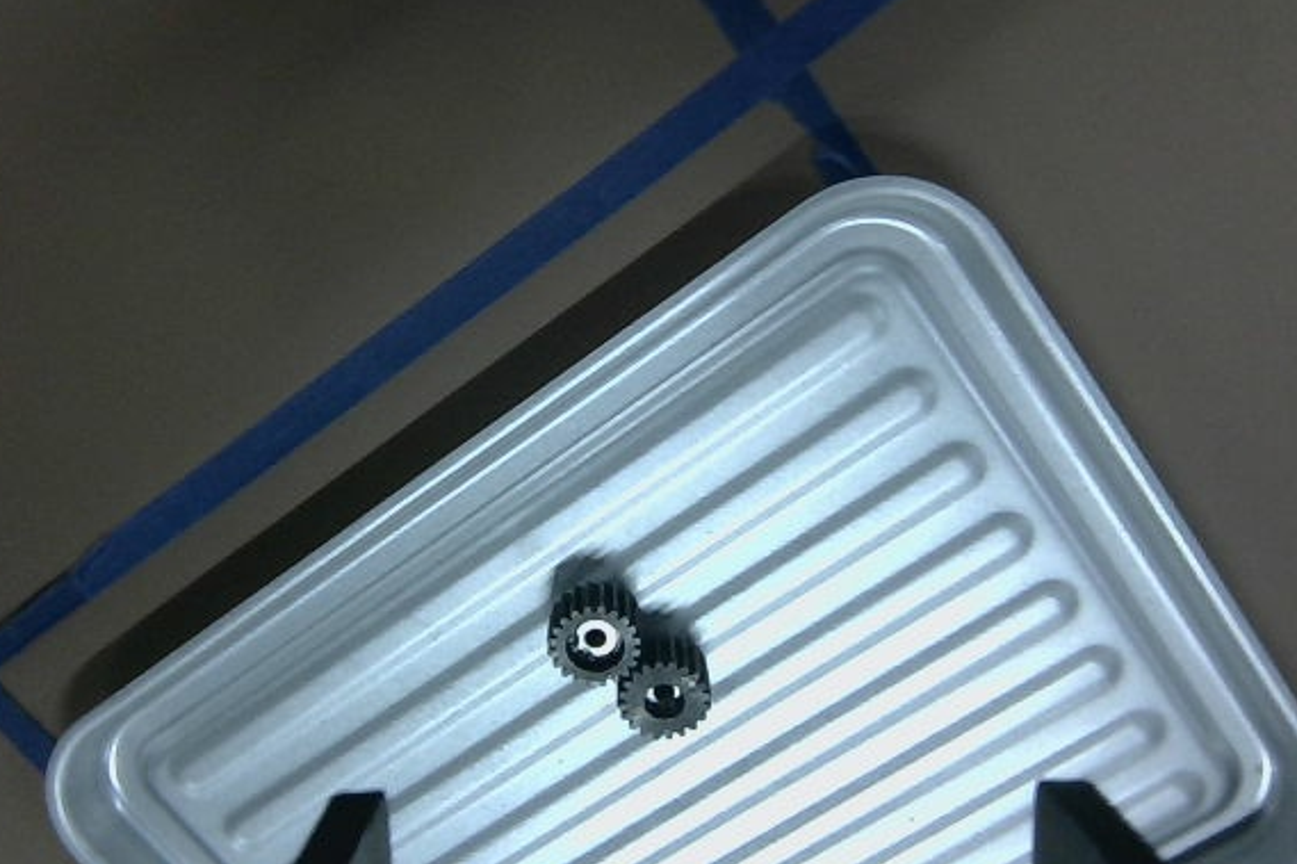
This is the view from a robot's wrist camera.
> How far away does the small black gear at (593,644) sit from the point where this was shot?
24 centimeters
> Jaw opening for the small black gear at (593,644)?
2 centimeters
